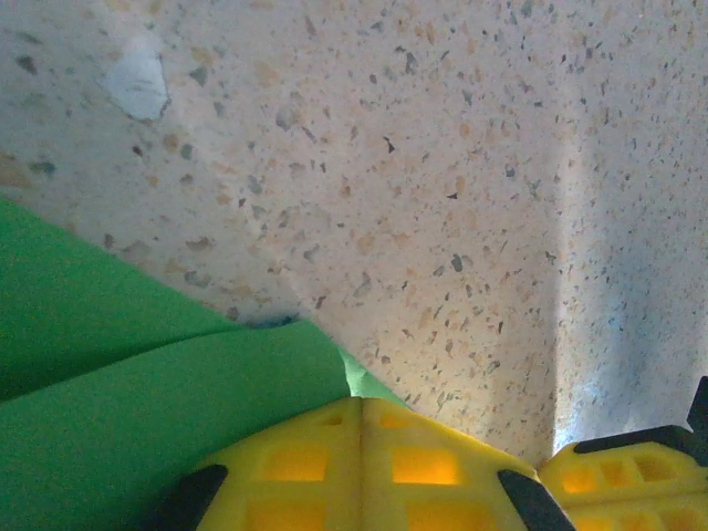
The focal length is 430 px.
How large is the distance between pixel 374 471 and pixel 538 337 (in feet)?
0.288

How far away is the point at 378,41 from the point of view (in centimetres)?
7.5

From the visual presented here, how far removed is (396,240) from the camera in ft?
0.290

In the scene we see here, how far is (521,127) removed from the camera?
0.103m

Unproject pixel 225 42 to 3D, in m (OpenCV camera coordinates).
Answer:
(-0.018, -0.031, 0.060)

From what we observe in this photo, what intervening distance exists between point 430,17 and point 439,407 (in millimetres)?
89

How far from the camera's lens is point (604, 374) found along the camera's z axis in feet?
0.560

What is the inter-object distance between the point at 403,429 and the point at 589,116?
100 mm

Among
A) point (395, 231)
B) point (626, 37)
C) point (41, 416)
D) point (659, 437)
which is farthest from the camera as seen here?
point (659, 437)

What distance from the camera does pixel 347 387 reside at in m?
0.088

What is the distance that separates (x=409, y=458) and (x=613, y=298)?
0.124 metres

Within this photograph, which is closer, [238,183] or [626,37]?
[238,183]

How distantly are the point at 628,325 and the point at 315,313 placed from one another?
151mm

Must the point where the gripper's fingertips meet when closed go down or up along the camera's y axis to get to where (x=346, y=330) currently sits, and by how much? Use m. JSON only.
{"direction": "up", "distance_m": 0.021}

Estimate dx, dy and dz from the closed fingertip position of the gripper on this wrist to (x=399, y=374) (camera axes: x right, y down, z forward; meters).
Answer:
(0.009, -0.009, 0.006)

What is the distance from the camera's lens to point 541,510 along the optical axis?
54 millimetres

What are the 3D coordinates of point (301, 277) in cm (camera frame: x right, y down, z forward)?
(-0.9, 0.2, 7.7)

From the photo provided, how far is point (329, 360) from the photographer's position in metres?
0.083

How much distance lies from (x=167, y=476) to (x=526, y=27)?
0.112 metres

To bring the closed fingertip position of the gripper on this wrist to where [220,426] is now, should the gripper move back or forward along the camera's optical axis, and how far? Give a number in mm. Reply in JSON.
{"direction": "back", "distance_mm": 23}

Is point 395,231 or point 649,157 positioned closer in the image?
point 395,231

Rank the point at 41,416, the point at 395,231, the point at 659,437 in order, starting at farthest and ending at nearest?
the point at 659,437, the point at 395,231, the point at 41,416

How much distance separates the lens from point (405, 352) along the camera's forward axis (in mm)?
98

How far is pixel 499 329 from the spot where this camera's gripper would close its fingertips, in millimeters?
49

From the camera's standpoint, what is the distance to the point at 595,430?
0.181 meters

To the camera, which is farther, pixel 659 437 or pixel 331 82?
pixel 659 437

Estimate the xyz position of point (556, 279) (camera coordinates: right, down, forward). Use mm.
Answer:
(62, 4, 130)
